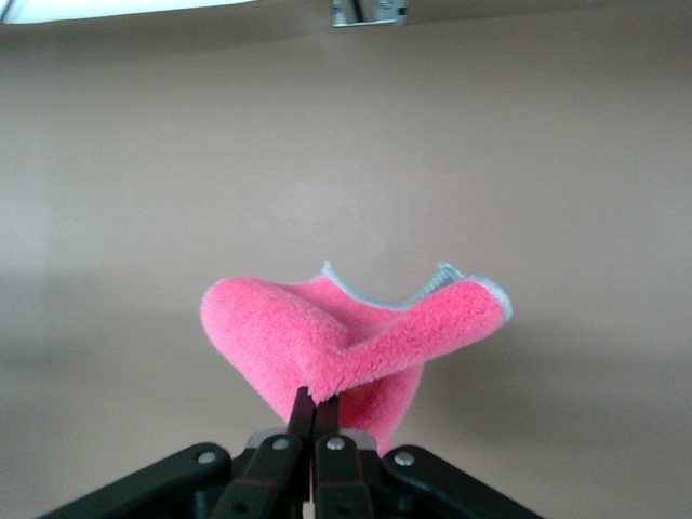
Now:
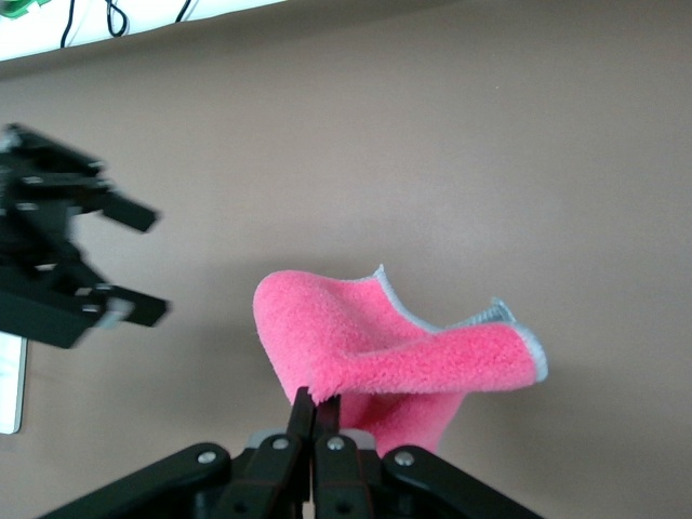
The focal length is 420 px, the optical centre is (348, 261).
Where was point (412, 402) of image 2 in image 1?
moved
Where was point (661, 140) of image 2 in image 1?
[470, 198]
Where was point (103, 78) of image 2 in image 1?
out of view
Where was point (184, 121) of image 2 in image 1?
[14, 144]
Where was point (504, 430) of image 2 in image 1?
hidden
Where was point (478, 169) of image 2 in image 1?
[311, 216]
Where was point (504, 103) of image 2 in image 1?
[336, 151]
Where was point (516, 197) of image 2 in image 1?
[345, 246]
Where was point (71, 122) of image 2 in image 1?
out of view
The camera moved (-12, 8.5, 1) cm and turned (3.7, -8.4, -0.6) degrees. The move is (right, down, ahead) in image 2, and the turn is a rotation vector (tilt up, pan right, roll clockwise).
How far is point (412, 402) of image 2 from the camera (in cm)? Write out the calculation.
Match in image 1: it moved, so can't triangulate
Depth ≈ 18.1 cm
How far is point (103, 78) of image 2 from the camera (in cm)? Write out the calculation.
Match in image 1: out of view, so can't triangulate
Depth ≈ 69.1 cm
